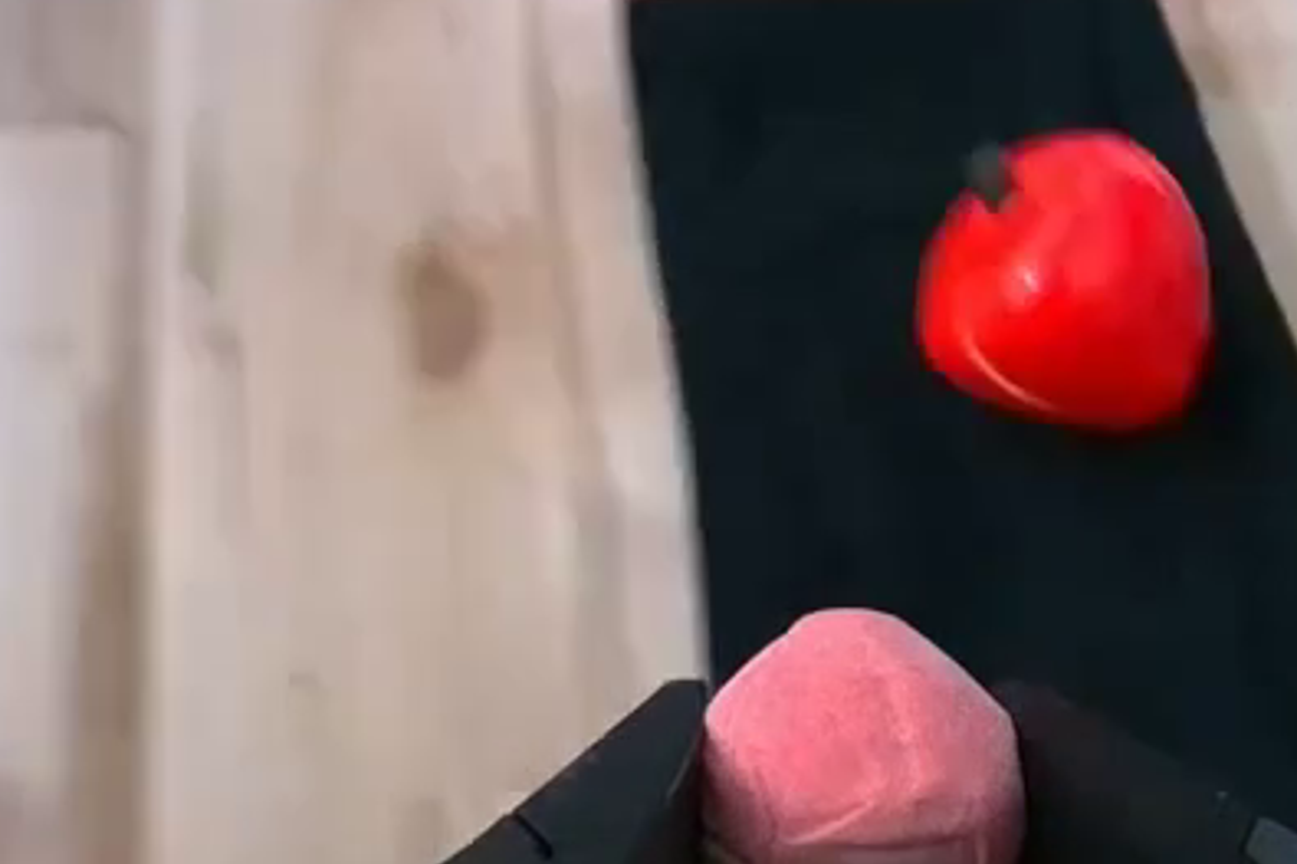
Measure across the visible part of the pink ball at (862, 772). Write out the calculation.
Real size ≈ 2.6 cm
Endpoints: (707, 772), (1019, 772)
Size in pixels = 1019 - 707 = 312 px
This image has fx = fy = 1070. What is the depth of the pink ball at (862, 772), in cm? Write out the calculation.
Distance = focal length * real size / size in pixels = 1070 * 2.6 / 312 = 8.9 cm
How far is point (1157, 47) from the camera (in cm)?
26.8
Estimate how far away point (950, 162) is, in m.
0.26
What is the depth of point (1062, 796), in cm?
8.2
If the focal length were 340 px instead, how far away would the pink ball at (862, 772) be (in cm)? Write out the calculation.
Distance = focal length * real size / size in pixels = 340 * 2.6 / 312 = 2.8 cm
